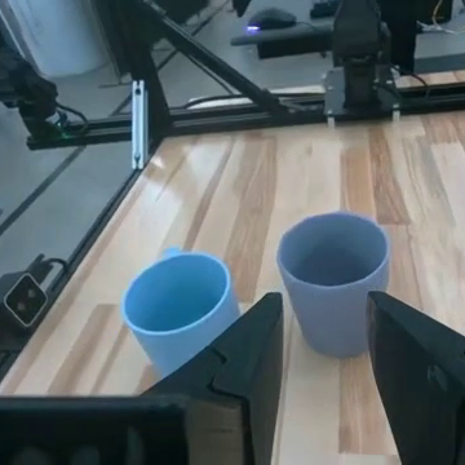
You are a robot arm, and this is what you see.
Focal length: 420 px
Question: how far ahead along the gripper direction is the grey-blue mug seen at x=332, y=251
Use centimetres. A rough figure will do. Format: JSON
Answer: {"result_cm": 25}

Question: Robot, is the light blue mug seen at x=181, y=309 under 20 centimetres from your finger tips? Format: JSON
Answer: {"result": false}

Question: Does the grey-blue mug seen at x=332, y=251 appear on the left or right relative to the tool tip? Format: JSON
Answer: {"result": "right"}

